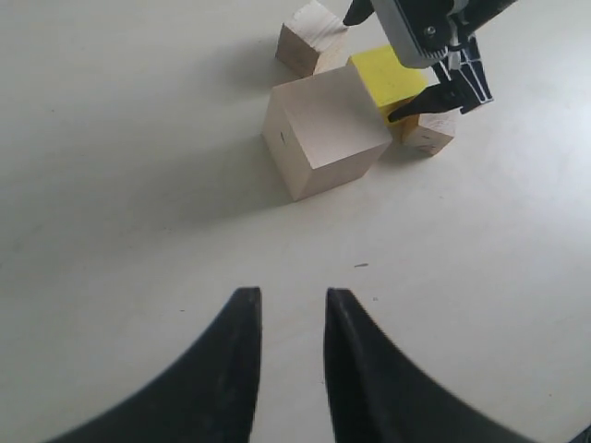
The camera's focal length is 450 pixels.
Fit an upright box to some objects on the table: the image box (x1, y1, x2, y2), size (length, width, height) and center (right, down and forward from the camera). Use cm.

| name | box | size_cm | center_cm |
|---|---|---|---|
| small wooden block | [262, 66, 392, 200] | [8.2, 8.0, 8.0] | [2.3, -7.4, 41.2] |

